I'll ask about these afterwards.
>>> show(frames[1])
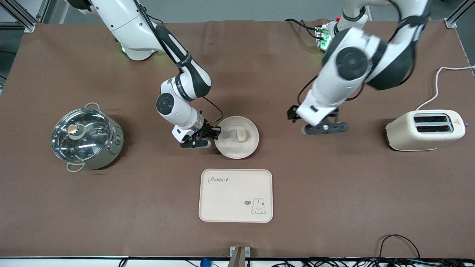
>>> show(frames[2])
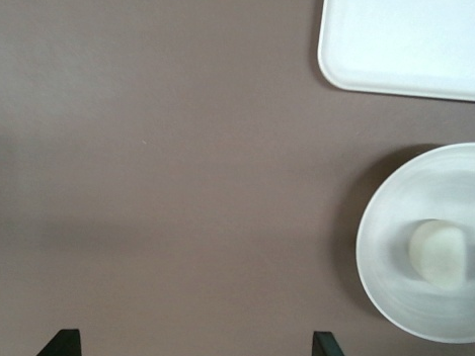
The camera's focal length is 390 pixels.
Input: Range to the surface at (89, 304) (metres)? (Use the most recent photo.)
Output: roughly 0.423 m
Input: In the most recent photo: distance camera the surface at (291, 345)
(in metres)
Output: roughly 0.436 m
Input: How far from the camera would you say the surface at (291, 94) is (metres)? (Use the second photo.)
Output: roughly 0.391 m
